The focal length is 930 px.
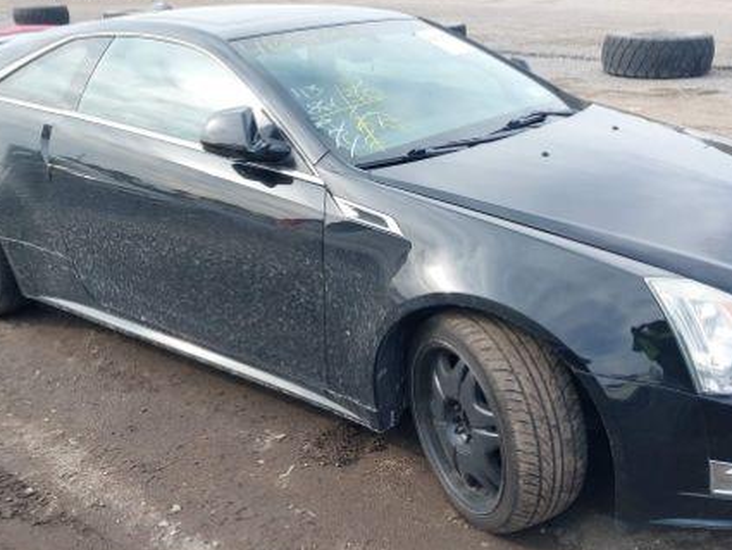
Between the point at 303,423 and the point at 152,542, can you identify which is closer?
the point at 152,542

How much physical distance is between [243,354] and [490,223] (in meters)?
1.21

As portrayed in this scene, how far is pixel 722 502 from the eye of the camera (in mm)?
2605

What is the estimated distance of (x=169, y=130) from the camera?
370 cm

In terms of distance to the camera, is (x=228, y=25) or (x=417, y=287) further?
(x=228, y=25)

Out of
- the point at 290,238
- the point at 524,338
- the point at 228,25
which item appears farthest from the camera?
the point at 228,25

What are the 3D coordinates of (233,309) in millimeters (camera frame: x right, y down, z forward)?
(-500, 131, 3527)

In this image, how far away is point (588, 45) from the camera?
15.9 m

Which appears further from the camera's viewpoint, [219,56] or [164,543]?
[219,56]

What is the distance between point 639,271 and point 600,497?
964 mm

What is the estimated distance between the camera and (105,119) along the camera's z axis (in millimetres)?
3942

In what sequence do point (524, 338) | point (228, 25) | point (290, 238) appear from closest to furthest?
point (524, 338), point (290, 238), point (228, 25)

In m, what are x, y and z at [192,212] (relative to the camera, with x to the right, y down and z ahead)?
(-0.66, -0.23, 3.55)

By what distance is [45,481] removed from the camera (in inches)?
134

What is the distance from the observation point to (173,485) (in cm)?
335

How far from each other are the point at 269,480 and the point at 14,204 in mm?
1945

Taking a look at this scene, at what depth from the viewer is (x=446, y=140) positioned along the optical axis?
3.47 meters

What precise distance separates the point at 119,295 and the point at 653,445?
93.6 inches

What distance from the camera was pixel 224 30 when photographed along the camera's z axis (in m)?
3.79

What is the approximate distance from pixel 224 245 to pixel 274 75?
66 centimetres

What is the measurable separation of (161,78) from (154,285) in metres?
0.84

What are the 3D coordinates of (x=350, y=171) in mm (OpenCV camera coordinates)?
(-52, -347, 3165)

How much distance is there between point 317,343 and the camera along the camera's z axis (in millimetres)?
3273
